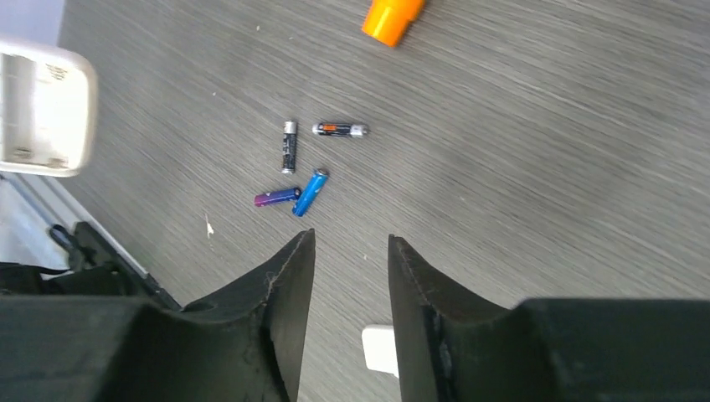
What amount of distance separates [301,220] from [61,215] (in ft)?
1.26

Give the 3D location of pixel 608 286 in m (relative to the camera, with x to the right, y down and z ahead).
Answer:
(0.146, 0.049, 0.209)

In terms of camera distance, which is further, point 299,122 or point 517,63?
point 299,122

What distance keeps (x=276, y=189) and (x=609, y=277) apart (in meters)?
0.24

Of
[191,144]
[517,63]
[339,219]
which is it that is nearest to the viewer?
[517,63]

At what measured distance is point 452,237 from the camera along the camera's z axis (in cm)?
24.6

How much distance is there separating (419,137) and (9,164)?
21.3cm

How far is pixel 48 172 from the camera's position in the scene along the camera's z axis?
153 mm

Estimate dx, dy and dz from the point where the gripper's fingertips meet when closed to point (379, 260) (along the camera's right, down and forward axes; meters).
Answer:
(0.020, 0.027, 0.123)

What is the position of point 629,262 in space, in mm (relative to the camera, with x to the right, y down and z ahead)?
(154, 34, 203)

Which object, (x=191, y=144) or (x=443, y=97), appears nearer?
(x=443, y=97)

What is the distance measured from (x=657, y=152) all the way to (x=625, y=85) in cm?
4.0

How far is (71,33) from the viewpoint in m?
0.42

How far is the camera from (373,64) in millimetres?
260

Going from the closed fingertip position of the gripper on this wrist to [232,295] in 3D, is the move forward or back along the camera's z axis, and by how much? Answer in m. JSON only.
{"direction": "back", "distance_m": 0.066}

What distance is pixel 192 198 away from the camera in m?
0.36

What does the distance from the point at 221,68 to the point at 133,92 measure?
0.427 ft

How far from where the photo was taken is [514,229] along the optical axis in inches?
9.00

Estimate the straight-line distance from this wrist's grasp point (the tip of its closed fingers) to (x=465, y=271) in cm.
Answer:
12.6

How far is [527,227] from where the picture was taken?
0.23m

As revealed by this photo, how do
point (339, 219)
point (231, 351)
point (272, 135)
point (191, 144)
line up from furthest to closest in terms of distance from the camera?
point (191, 144)
point (272, 135)
point (339, 219)
point (231, 351)

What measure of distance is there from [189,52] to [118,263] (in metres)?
0.25

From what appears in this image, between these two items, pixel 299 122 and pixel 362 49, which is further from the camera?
pixel 299 122

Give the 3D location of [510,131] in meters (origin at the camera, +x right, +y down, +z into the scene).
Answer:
(0.095, -0.044, 0.224)

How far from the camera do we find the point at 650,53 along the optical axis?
7.50 inches

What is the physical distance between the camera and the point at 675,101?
0.19 meters

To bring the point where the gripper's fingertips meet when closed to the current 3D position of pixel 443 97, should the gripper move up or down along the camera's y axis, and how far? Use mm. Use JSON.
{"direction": "up", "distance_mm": 86}
